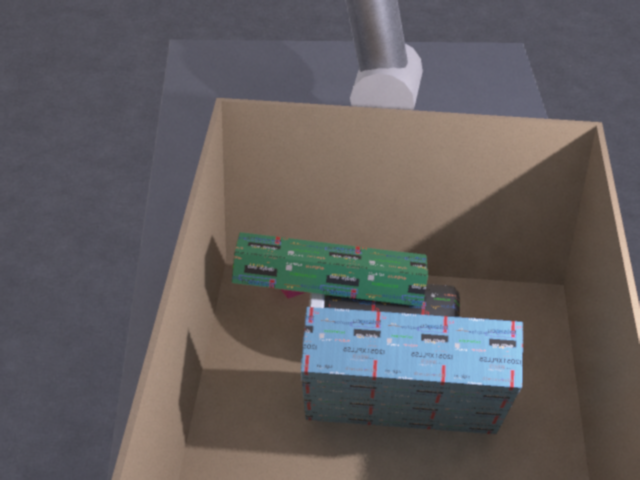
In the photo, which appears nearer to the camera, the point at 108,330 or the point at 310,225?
the point at 310,225

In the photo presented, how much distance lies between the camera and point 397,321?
3.383 feet

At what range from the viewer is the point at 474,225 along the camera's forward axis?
130.0 centimetres

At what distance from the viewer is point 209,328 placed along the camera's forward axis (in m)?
1.254

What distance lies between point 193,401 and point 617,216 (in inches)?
17.67

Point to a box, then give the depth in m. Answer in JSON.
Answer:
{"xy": [410, 370], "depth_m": 1.014}

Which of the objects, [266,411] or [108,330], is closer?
[266,411]

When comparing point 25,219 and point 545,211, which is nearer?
point 545,211

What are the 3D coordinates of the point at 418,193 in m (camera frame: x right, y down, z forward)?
(0.107, -0.051, 1.279)

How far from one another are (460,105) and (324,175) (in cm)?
43.4

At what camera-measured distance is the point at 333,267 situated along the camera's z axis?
1.160 m

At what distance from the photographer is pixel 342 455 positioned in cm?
113.6

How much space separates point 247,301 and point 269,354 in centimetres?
8.8

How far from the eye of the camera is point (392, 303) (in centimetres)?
118.7

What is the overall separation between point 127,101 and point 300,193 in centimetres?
189.2

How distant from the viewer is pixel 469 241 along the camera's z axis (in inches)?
51.76

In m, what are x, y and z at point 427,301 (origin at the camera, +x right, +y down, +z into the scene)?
(0.109, 0.062, 1.188)

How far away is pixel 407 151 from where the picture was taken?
4.088 ft
